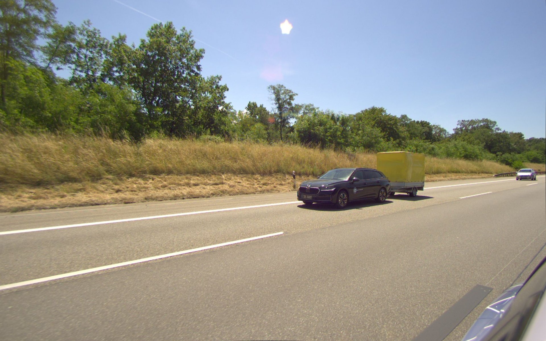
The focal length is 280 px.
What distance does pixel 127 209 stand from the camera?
9.82 meters

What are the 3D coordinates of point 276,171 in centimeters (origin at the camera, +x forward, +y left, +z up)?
(1903, -47, -28)

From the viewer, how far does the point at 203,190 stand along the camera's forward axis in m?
13.7

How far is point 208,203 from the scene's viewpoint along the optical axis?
11.2m

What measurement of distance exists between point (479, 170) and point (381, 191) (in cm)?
4655

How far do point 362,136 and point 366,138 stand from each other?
2.46 meters

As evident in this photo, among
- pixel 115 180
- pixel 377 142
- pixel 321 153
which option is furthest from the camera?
pixel 377 142

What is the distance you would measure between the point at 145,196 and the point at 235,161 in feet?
21.6

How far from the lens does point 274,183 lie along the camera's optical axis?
57.6ft

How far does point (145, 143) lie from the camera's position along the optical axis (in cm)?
1547

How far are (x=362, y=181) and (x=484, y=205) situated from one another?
4742 mm

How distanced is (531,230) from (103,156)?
1560cm

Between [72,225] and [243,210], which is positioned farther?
[243,210]

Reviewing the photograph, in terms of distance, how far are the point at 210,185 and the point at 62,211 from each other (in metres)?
6.52

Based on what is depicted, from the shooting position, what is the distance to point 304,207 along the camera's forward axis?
397 inches

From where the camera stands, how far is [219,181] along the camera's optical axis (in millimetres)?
15215

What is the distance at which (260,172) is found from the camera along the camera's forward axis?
716 inches

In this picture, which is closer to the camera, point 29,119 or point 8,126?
point 8,126

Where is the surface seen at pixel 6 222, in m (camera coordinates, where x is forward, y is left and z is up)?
(7.51, 6.98, -1.41)

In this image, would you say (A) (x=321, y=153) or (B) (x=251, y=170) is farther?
(A) (x=321, y=153)

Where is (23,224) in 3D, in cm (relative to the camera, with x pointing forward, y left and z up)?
(715, 624, -141)

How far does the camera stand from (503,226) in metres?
7.11

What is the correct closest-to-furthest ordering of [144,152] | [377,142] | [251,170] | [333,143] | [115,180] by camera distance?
1. [115,180]
2. [144,152]
3. [251,170]
4. [333,143]
5. [377,142]
